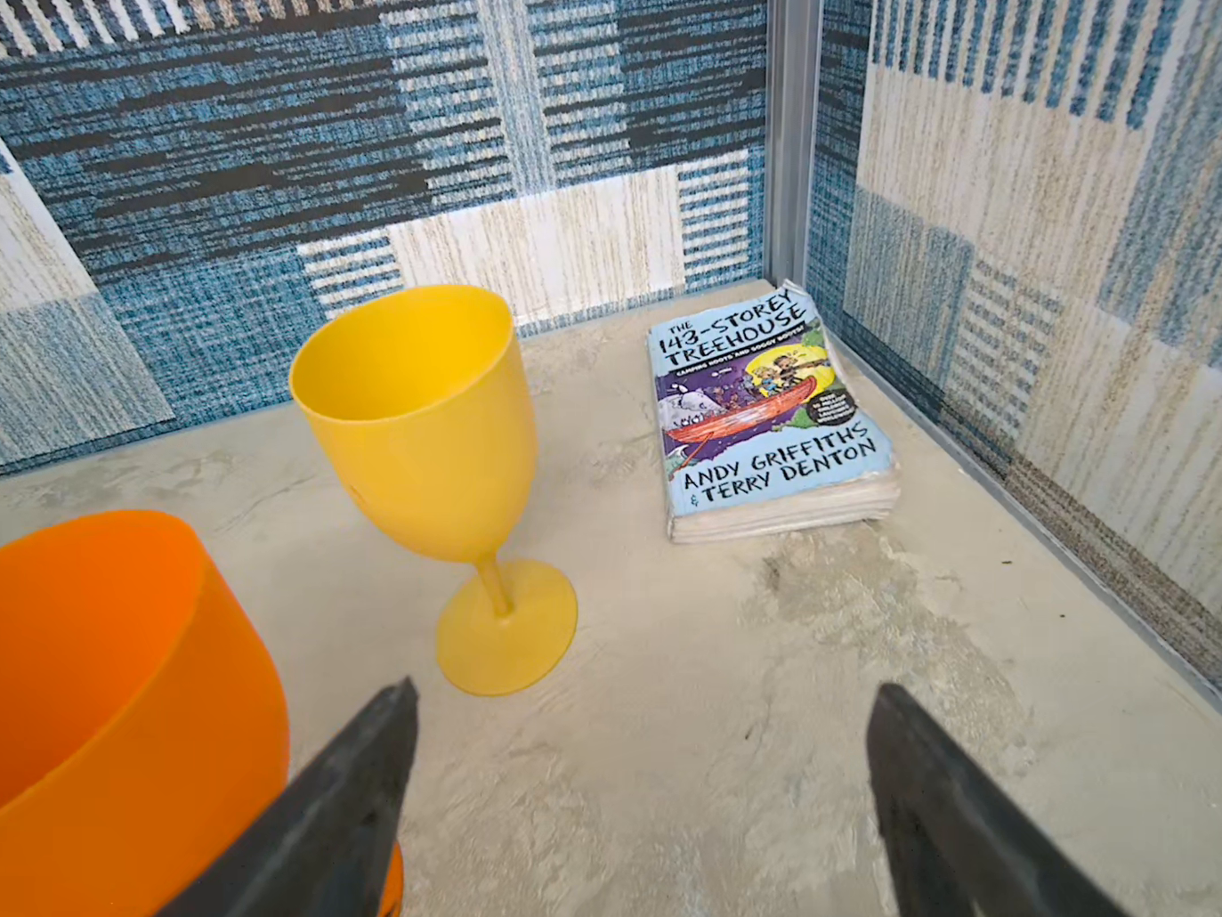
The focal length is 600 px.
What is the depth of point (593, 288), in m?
0.569
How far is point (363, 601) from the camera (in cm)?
33.8
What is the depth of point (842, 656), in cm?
28.8
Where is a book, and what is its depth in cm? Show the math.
Pixel: (778, 460)
Edge pixels: (660, 425), (854, 398)
Apparent size = √((854 − 660)² + (425 − 398)²) = 196 px
Actual size ≈ 12.3 cm
Distance from the camera = focal length × actual size / apparent size = 600 × 12.3 / 196 = 37.7 cm
